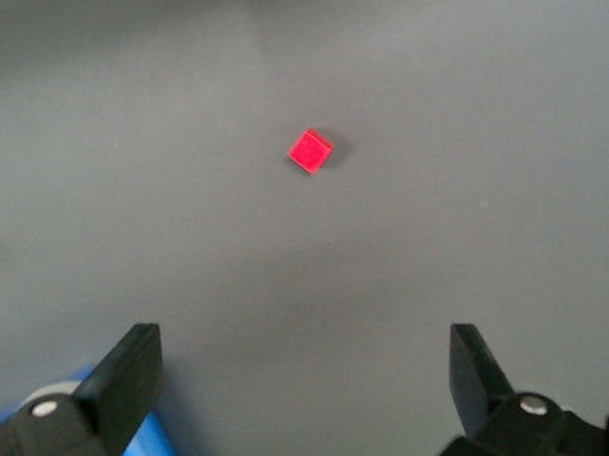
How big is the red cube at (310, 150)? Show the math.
True size ≈ 4.3 cm
Edges: (300, 164), (322, 136)
Size in the image = √((322 − 300)² + (164 − 136)²) = 36 px
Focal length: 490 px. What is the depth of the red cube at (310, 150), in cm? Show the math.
Depth = focal length × true size / size in the image = 490 × 4.3 / 36 = 58.5 cm
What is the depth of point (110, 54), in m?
0.598
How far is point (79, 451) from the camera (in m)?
0.085
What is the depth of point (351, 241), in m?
0.614
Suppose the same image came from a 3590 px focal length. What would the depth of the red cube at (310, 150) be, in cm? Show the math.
Depth = focal length × true size / size in the image = 3590 × 4.3 / 36 = 428.8 cm
